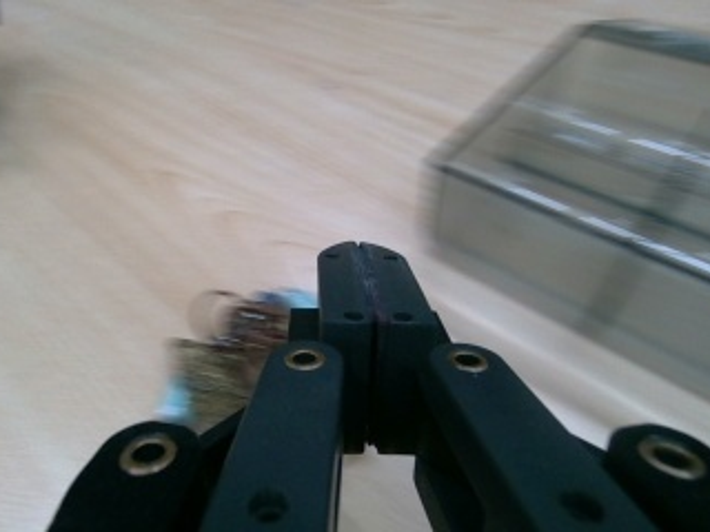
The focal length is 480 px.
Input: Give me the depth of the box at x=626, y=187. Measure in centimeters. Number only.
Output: 21.1
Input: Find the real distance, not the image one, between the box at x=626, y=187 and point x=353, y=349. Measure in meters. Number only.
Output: 0.179
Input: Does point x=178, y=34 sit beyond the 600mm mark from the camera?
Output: No
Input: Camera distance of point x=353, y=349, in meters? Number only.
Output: 0.080
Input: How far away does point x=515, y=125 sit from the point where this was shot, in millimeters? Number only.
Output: 244
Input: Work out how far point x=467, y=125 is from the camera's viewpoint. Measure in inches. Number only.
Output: 9.7
